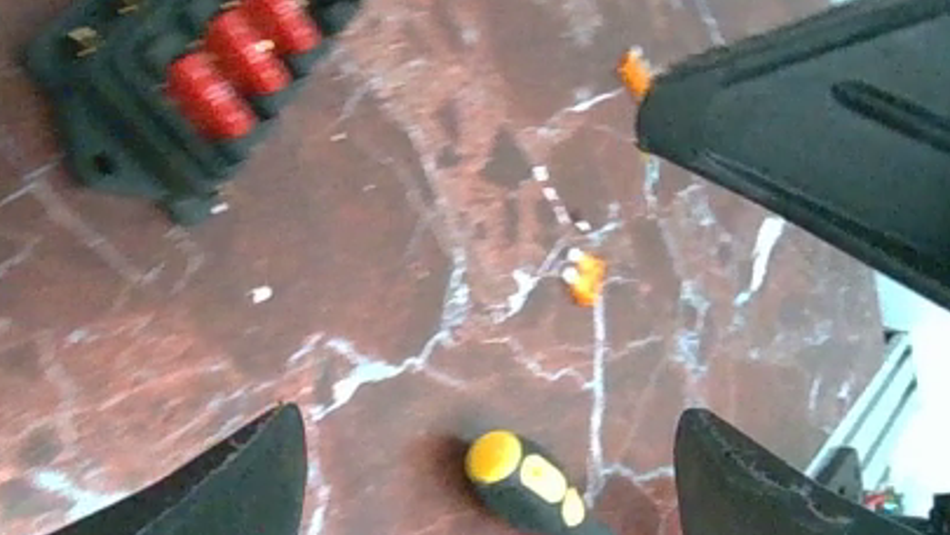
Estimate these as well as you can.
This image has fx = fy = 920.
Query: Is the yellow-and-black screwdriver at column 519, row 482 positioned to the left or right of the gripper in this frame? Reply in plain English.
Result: I'd say right.
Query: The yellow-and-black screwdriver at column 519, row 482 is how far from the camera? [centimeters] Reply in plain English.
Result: The camera is 28.3 cm from the yellow-and-black screwdriver at column 519, row 482.
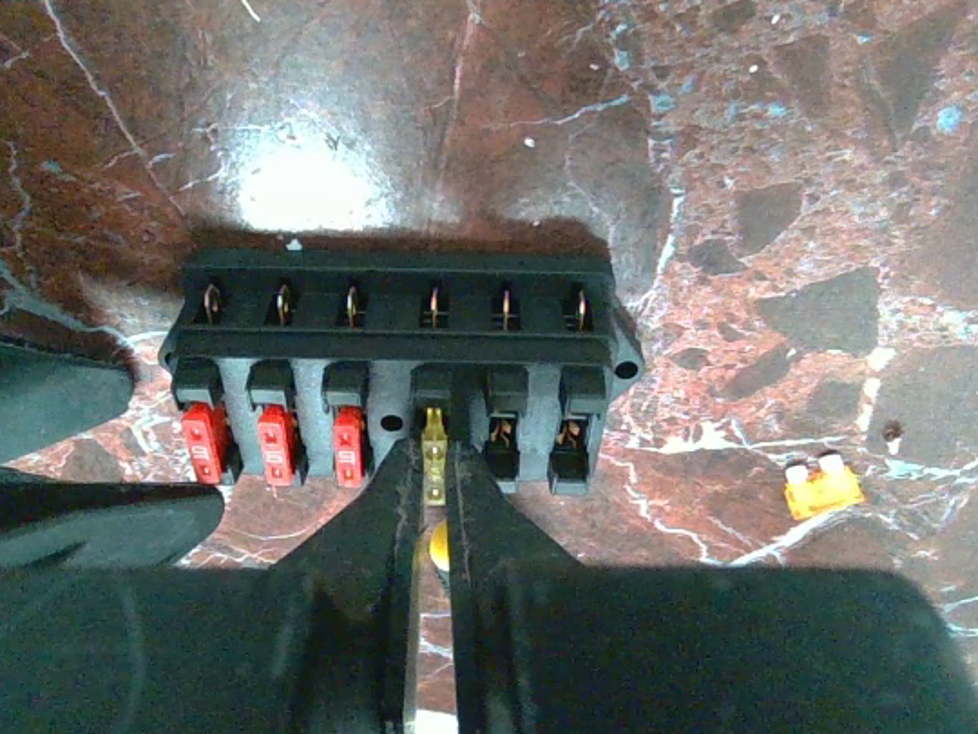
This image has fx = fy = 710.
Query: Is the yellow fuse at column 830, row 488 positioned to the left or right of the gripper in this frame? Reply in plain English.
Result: I'd say right.
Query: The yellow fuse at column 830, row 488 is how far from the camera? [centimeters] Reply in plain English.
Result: The camera is 19.3 cm from the yellow fuse at column 830, row 488.
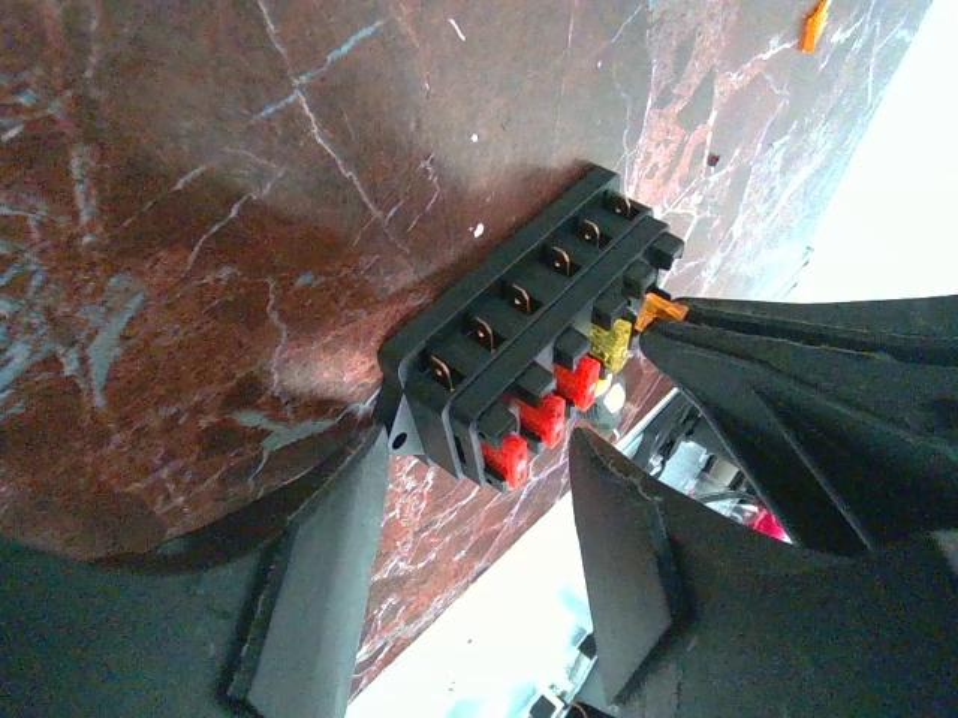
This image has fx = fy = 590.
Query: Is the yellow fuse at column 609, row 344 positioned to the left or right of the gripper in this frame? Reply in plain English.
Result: I'd say right.
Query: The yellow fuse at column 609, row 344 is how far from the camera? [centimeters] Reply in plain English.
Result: The camera is 16.0 cm from the yellow fuse at column 609, row 344.
